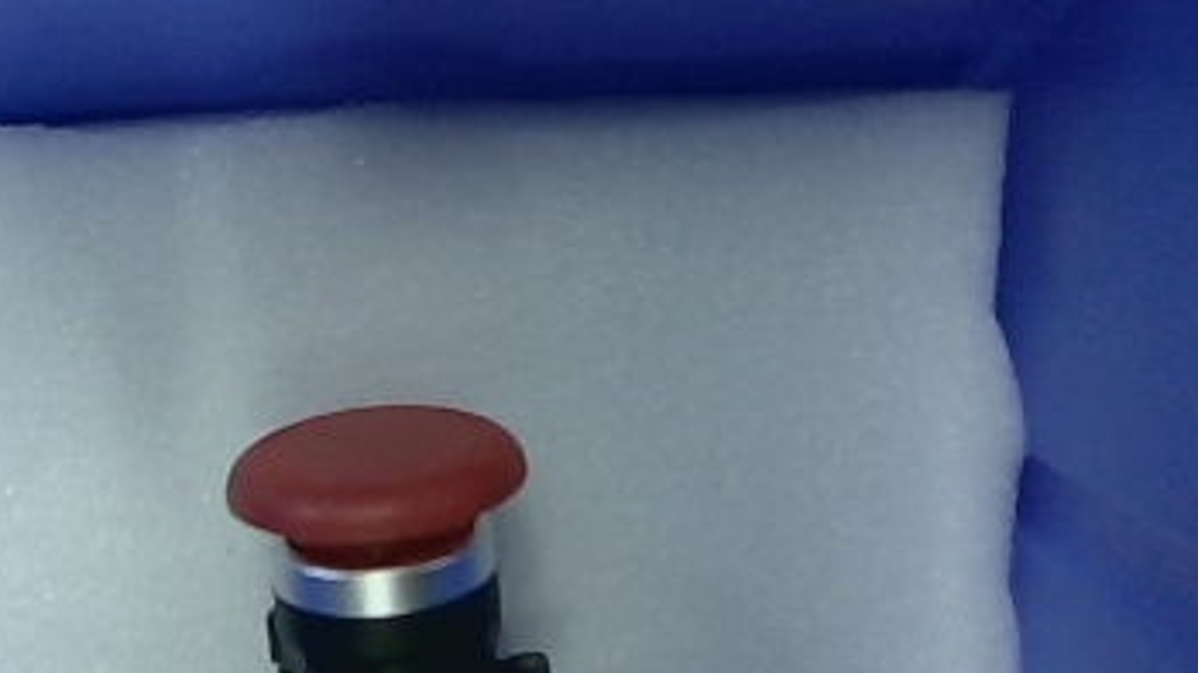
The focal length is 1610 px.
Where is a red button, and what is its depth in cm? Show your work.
Pixel: (386, 485)
Edge pixels: (232, 505), (521, 468)
Apparent span = √((521 - 232)² + (505 - 468)²) = 291 px
True span ≈ 3.7 cm
Depth = focal length · true span / apparent span = 1610 · 3.7 / 291 = 20.5 cm
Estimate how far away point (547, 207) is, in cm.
22.2
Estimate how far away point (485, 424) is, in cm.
21.4
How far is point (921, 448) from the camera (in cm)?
22.4
